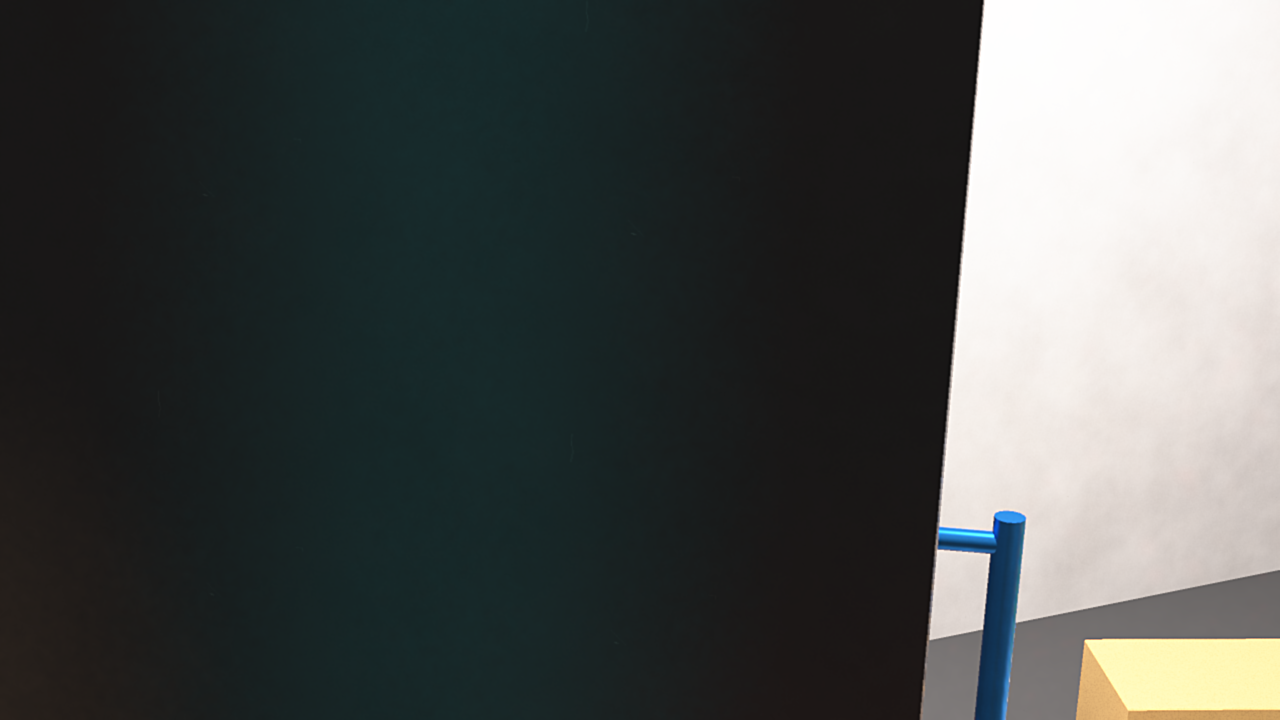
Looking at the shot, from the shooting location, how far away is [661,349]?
551mm

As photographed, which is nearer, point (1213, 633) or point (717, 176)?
point (717, 176)

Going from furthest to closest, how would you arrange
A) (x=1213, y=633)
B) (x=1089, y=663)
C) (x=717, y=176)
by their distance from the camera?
(x=1213, y=633), (x=1089, y=663), (x=717, y=176)

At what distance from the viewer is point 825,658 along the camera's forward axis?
1.862 feet

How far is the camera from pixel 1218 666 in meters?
1.389

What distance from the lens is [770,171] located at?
1.749 ft

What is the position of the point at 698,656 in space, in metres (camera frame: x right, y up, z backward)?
(0.014, -0.071, -0.574)

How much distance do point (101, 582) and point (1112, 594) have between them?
44.64 inches

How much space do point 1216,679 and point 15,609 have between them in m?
0.919

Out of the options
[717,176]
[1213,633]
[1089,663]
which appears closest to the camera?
[717,176]

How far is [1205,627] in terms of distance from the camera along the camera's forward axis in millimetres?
1601

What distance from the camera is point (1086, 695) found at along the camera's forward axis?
4.633 ft

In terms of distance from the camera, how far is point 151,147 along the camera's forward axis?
1.833ft

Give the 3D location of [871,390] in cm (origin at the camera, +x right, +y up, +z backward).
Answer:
(5.3, -0.7, -54.5)

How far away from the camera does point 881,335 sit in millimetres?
540

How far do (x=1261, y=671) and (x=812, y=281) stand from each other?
3.040 ft

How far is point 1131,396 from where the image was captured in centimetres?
158.2

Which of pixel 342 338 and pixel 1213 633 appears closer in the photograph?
pixel 342 338

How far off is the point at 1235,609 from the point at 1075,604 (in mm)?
113

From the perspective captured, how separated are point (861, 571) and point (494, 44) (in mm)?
149

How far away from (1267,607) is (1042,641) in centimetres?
18.0

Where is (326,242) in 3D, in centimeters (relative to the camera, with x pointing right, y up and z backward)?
(-7.3, 2.8, -55.8)

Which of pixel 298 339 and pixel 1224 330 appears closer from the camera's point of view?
pixel 298 339
